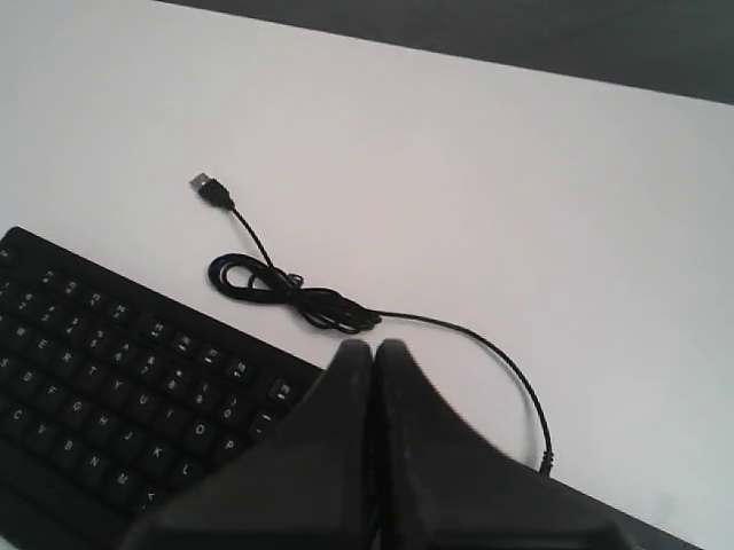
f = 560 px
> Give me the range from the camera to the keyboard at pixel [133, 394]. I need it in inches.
12.3
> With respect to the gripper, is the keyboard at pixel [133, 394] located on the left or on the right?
left
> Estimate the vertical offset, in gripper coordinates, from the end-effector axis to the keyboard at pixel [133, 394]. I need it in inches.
4.3 down
